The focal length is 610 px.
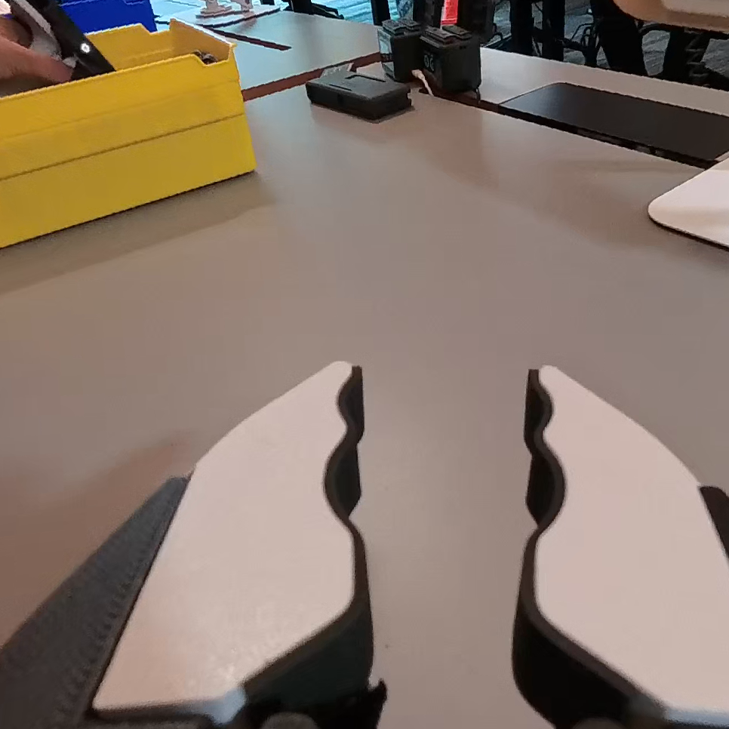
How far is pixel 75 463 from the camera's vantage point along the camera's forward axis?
12.47 inches

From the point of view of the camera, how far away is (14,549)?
0.280m

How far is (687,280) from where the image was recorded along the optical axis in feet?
1.139

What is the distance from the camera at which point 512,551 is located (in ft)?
0.743

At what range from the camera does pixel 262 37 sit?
1079 mm

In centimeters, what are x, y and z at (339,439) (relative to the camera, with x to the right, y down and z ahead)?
(-0.3, 1.3, 10.3)

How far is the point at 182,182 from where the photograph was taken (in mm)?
568

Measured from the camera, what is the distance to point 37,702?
2.59 inches

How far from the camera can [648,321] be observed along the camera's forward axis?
0.323 m

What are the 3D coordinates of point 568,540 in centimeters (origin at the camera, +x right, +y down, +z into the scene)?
(2.9, 2.5, 7.9)

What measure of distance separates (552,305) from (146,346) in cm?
24.5

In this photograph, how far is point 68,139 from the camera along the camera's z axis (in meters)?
0.510

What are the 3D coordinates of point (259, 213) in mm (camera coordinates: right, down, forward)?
(-79, -118, 519)
